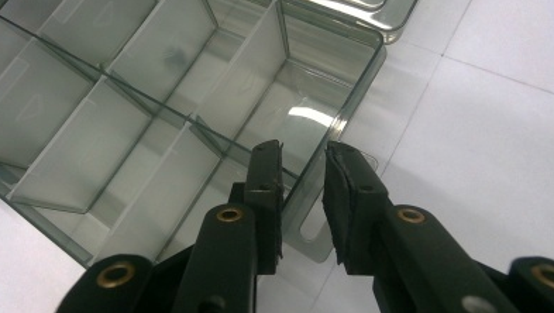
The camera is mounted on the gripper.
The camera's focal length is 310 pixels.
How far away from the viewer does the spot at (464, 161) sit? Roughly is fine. Roughly 0.14 m
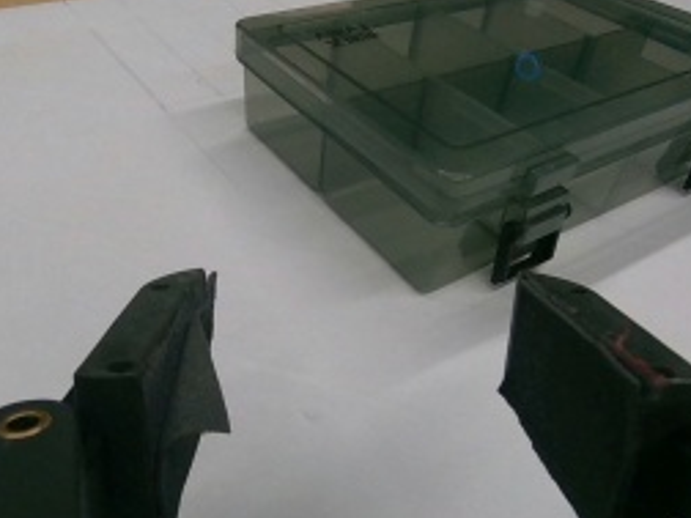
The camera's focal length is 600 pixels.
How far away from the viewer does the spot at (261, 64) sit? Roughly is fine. Roughly 0.23 m
